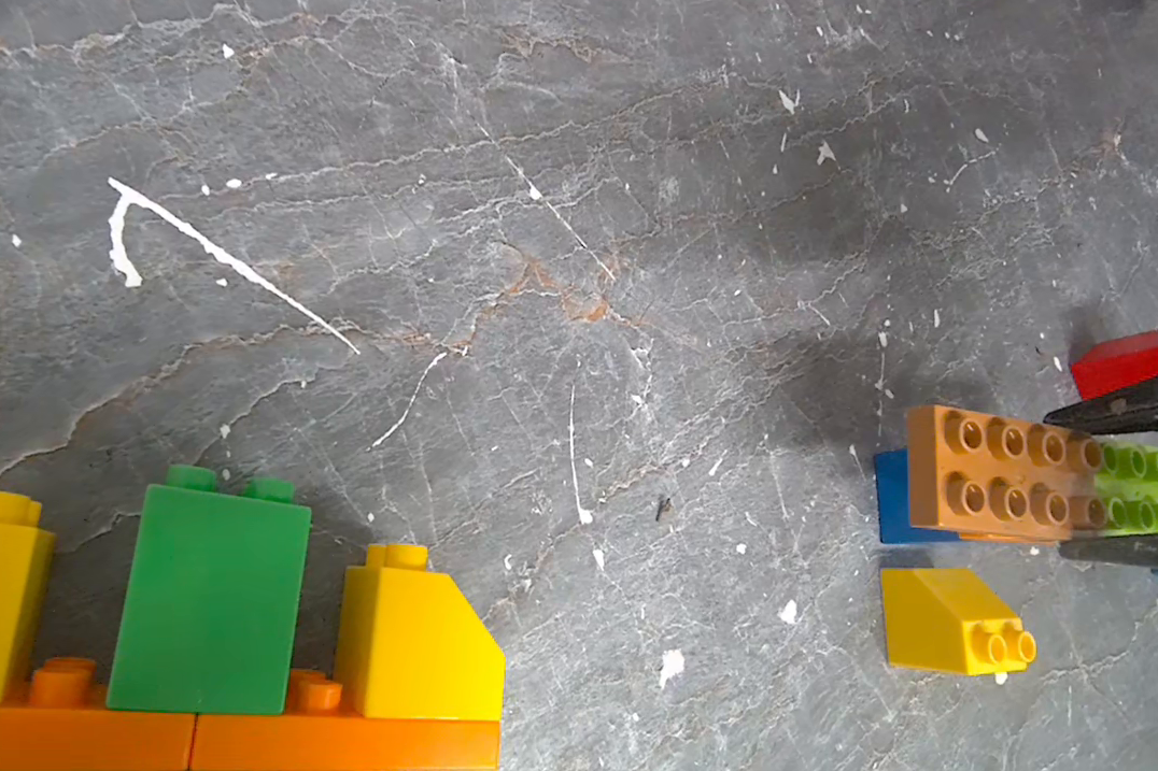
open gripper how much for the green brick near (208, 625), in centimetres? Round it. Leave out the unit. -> 3
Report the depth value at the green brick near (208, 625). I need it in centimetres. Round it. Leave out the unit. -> 14
